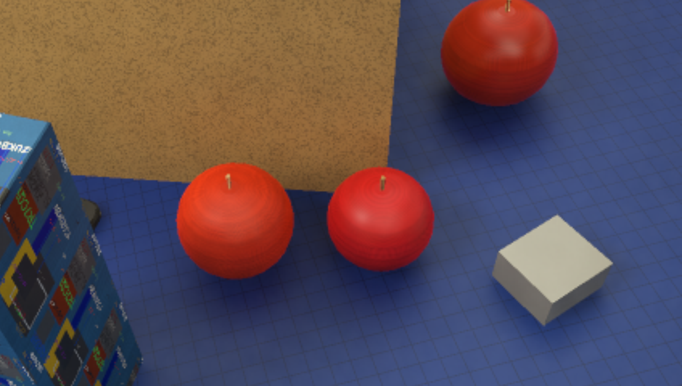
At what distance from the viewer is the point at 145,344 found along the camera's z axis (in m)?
0.471

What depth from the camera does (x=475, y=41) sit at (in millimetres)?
546

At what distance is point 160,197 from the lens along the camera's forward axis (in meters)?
0.540

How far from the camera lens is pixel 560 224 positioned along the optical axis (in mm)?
499

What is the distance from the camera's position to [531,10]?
1.818ft

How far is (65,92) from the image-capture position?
19.08 inches

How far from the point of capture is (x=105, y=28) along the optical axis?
44.1 centimetres

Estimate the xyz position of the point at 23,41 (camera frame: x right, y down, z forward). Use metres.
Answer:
(-0.187, -0.090, 0.452)

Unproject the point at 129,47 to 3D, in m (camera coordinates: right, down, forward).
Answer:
(-0.122, -0.084, 0.452)

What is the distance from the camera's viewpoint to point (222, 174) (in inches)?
18.48

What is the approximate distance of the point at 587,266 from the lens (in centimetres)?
48.1

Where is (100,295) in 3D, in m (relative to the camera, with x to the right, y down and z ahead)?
(-0.118, 0.050, 0.384)
